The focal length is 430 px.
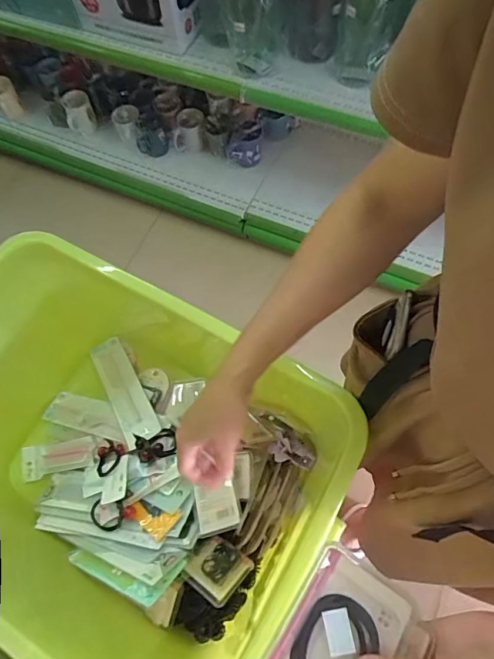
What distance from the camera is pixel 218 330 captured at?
539 millimetres

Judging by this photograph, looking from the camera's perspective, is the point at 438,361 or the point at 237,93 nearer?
the point at 438,361

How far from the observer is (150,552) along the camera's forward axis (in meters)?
0.598

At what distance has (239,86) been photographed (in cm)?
101.3

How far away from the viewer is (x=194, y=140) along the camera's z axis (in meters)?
1.390

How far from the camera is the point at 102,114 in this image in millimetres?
1480

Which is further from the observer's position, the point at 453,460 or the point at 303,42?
the point at 303,42

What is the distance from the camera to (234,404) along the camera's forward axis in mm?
402

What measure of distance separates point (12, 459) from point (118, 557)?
0.325 m

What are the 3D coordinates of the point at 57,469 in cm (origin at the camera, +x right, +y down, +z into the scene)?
(-31.4, 23.2, 72.2)

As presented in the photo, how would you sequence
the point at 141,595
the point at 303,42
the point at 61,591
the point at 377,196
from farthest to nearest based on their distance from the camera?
the point at 303,42 > the point at 61,591 > the point at 141,595 > the point at 377,196

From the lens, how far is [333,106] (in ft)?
3.089

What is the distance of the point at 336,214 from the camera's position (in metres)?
0.359

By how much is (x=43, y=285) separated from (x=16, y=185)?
4.037 feet

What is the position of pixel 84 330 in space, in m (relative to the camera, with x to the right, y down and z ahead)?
(-0.289, 0.001, 0.777)

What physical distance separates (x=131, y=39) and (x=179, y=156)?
390mm

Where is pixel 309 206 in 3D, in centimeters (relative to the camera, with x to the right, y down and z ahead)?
(19.1, -37.8, 133.1)

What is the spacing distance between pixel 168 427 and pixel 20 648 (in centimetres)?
33.0

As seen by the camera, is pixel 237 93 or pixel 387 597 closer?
pixel 387 597

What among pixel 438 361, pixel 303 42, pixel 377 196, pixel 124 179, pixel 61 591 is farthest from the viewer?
pixel 124 179

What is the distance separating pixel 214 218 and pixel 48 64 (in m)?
0.748

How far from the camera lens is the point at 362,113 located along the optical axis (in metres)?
0.936

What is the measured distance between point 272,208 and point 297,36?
0.458 meters
